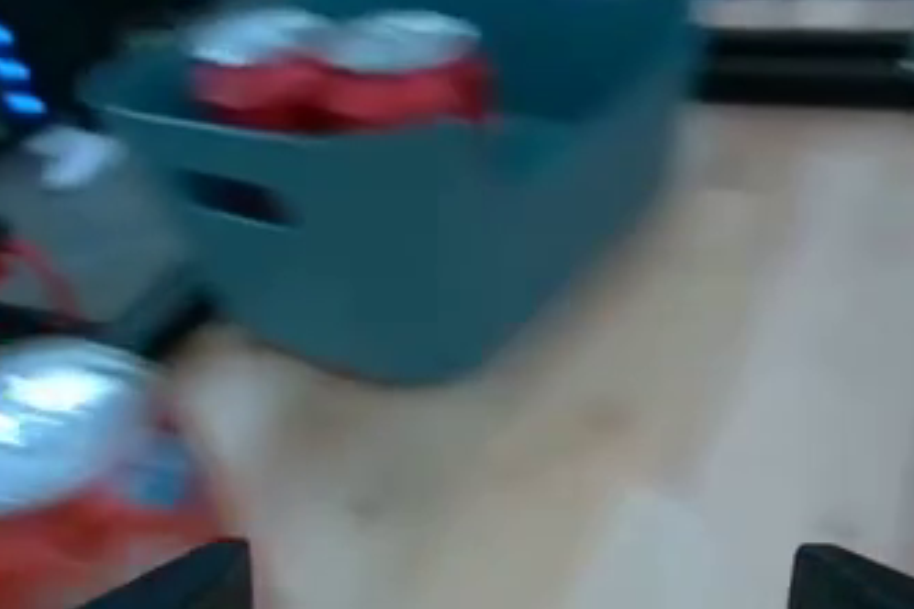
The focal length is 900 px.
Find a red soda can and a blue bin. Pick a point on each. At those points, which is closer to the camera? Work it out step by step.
Red soda can: pixel (48, 486), depth ~ 17.5 cm
Blue bin: pixel (411, 232), depth ~ 32.0 cm
Depths: 17.5 < 32.0
Closer: red soda can
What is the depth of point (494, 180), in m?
0.328
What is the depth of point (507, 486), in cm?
32.8
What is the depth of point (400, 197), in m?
0.308
